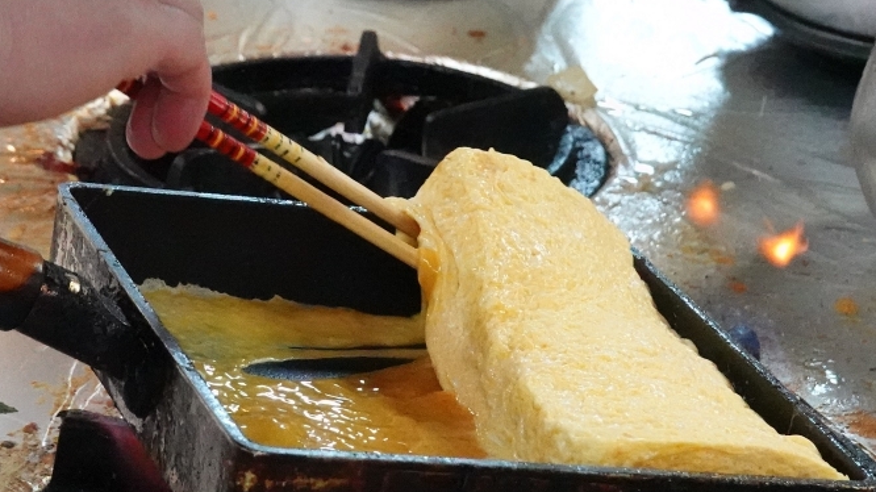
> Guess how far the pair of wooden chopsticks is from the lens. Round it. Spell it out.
twenty-eight inches
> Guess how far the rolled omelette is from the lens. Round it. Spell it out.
twenty-seven inches
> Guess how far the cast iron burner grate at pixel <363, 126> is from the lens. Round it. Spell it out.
forty inches
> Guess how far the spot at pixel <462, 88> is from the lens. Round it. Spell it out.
forty-two inches
